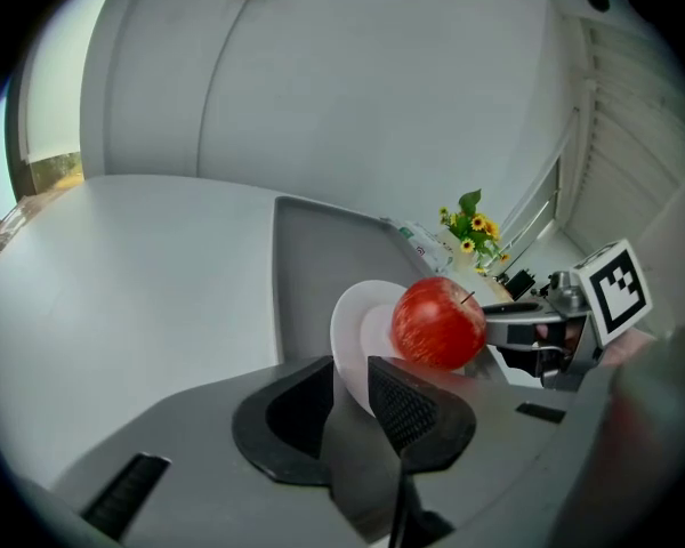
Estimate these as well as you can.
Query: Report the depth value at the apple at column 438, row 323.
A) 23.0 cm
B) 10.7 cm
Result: B) 10.7 cm
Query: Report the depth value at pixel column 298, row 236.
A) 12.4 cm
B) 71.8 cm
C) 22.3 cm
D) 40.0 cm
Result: C) 22.3 cm
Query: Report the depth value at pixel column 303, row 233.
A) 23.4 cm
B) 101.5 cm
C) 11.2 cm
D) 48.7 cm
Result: A) 23.4 cm
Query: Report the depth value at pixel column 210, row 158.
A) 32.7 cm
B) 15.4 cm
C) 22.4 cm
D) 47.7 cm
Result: A) 32.7 cm
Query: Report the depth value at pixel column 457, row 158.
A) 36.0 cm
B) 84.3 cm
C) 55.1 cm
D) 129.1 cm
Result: C) 55.1 cm
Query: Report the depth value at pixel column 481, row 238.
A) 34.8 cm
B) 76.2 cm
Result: A) 34.8 cm
